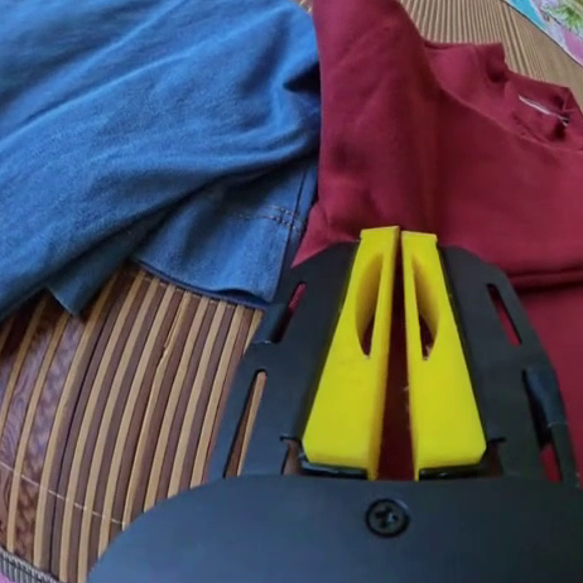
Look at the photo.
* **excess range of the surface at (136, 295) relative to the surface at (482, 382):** 7.4 cm
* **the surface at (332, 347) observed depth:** 8.4 cm
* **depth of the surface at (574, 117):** 26.8 cm
